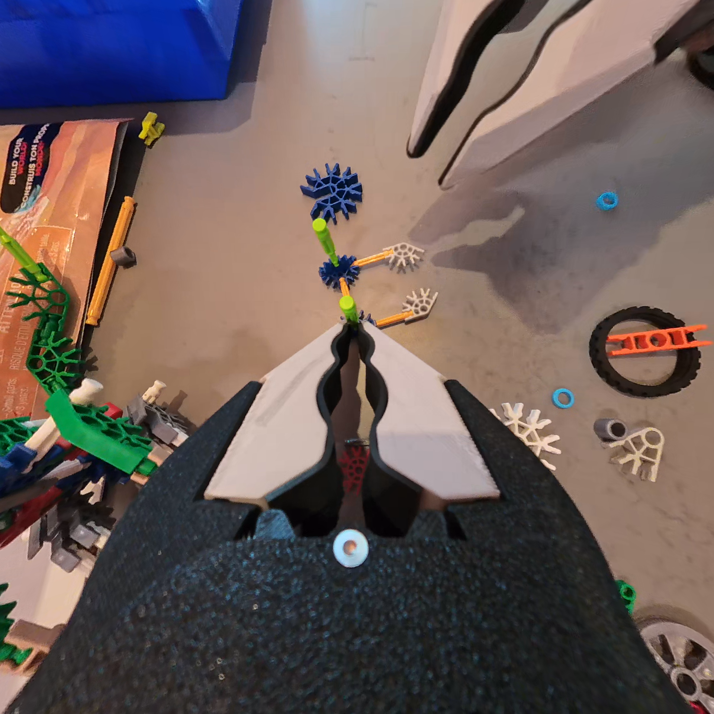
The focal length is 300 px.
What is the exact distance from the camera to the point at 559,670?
0.128 ft

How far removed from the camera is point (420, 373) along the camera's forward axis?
0.326 feet

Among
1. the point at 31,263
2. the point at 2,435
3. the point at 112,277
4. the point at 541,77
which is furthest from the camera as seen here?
the point at 112,277

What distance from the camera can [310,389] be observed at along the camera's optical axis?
9.2 centimetres

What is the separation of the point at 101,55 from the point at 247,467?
0.271m

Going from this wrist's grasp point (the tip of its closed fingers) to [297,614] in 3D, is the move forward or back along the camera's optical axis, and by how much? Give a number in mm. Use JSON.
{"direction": "back", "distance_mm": 108}

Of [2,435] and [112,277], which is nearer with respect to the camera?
[2,435]

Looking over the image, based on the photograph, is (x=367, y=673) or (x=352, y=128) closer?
(x=367, y=673)

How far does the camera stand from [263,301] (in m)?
0.176

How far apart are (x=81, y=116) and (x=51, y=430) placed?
258 millimetres

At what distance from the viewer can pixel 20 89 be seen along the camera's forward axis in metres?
0.210

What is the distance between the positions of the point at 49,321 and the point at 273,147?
0.168m

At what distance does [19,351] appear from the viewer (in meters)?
0.165

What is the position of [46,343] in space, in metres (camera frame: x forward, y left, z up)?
(0.163, 0.169, 0.008)

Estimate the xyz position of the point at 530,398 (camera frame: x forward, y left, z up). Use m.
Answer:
(0.151, -0.087, -0.021)

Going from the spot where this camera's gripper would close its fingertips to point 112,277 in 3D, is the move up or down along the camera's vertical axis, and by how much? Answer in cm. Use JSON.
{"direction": "up", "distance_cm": 3.4}

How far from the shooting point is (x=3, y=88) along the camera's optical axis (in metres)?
0.210

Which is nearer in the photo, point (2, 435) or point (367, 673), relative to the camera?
point (367, 673)

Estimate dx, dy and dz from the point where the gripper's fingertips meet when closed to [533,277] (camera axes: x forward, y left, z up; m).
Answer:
(0.011, -0.096, 0.028)

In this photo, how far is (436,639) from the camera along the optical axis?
42mm

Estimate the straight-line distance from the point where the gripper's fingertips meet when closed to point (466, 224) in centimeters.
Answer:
9.0

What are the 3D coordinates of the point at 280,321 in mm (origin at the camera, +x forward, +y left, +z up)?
(173, 44, 20)

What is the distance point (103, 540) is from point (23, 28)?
0.281m

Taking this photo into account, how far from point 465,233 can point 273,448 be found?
0.159 metres

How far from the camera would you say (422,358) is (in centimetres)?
16.1

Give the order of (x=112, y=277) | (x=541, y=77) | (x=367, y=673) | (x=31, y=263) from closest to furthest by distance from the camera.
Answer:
(x=367, y=673) → (x=541, y=77) → (x=31, y=263) → (x=112, y=277)

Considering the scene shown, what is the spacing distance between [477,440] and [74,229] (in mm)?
243
